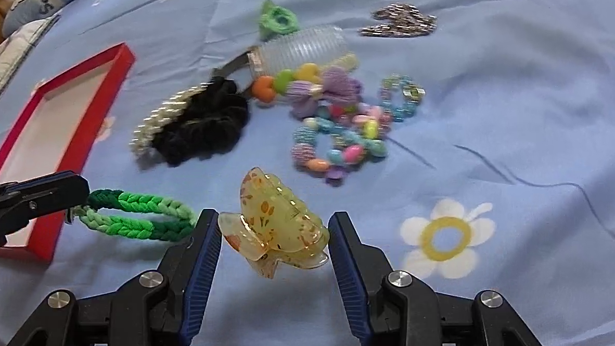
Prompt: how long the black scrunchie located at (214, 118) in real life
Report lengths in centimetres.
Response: 7.4

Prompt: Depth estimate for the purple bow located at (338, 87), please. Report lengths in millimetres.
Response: 195

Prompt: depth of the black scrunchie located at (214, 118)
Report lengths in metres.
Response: 0.226

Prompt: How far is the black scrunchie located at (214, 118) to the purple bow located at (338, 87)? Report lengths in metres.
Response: 0.090

